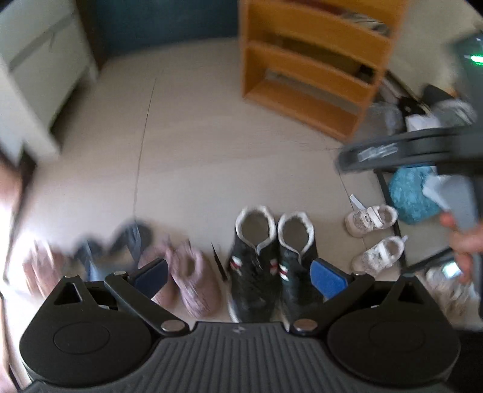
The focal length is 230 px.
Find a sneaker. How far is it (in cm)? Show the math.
Position in the image: (254, 255)
Edge pixels: (229, 264), (277, 264)
Span in the image = 277 - 229 = 48 px
Actual span ~ 9.6 cm
Distance from the camera = focal length * actual span / span in the image = 230 * 9.6 / 48 = 46.0 cm
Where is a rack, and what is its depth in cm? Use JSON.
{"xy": [314, 33], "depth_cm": 46.9}
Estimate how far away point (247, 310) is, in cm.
39.0
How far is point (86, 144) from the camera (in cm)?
68.4
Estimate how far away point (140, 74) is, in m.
0.909
